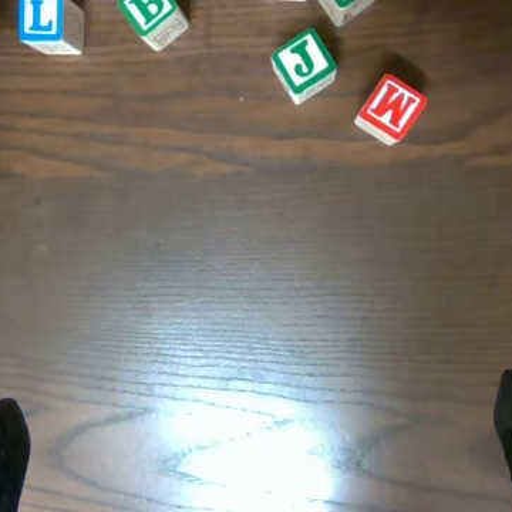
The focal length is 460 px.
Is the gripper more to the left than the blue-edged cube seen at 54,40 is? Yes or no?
No
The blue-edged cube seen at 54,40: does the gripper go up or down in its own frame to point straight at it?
Up
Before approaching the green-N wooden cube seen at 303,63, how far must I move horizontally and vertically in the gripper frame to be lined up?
Right by 34 mm; up by 60 mm
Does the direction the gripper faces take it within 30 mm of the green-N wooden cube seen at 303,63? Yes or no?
No
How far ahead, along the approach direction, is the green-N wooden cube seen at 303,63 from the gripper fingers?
~228 mm
